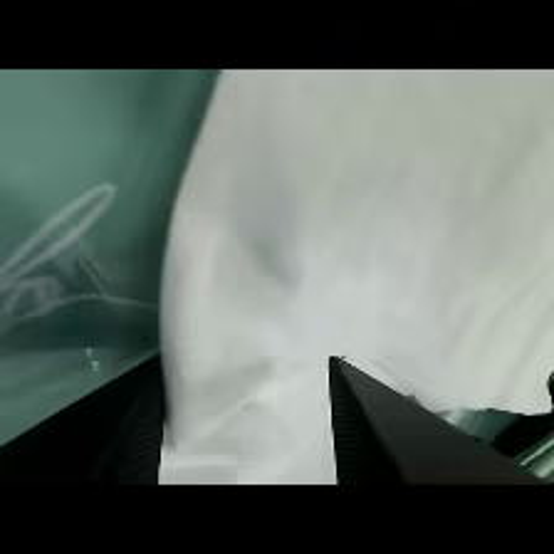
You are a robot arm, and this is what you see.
Camera distance of the spot at pixel (107, 85)?

117 millimeters

Camera distance of the spot at pixel (38, 102)?

111 millimeters

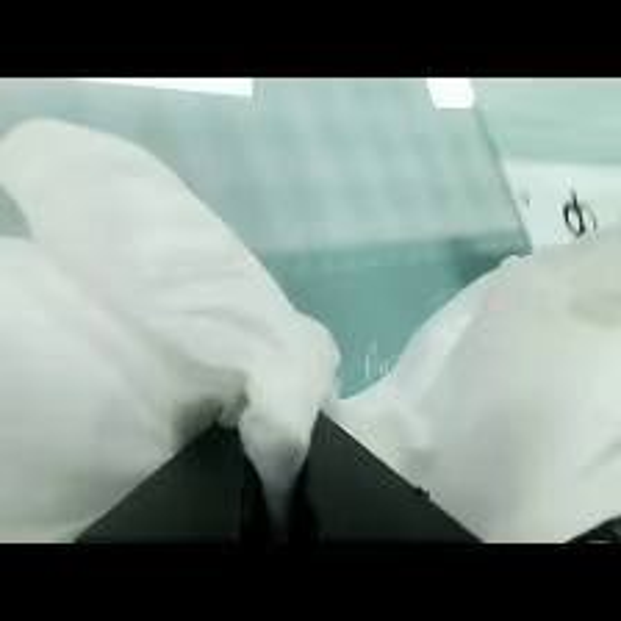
Camera distance of the spot at pixel (361, 203)?

727 millimeters

Camera distance of the spot at pixel (209, 181)?

619 millimeters

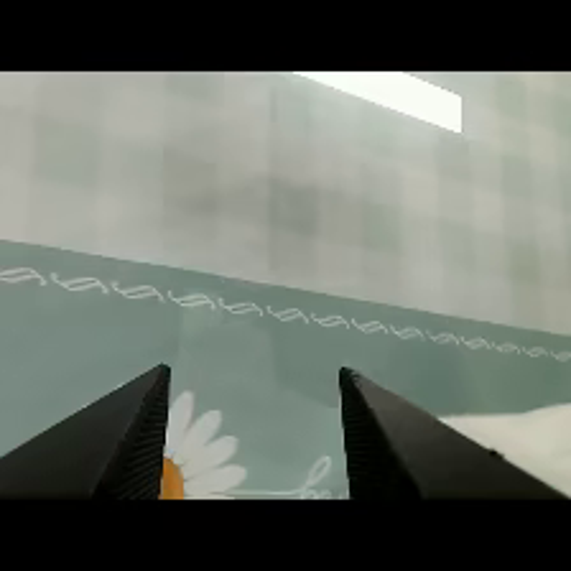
Camera distance of the spot at pixel (559, 256)?

559 millimeters

Camera distance of the spot at pixel (370, 325)?

447 millimeters

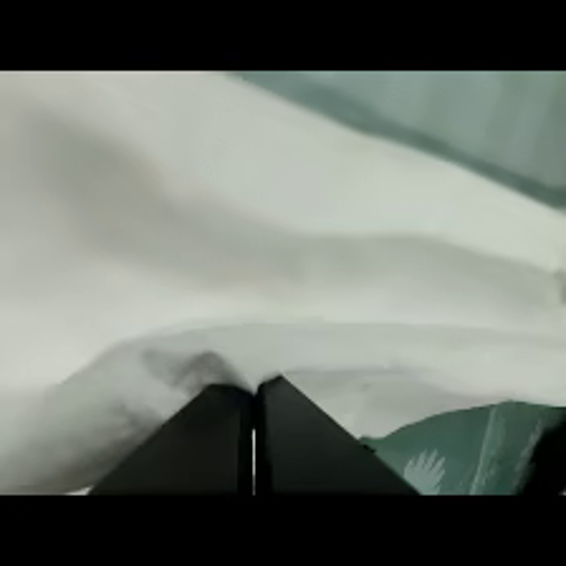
Camera distance of the spot at pixel (466, 145)?

378 millimeters

Camera distance of the spot at pixel (483, 102)?

375 millimeters

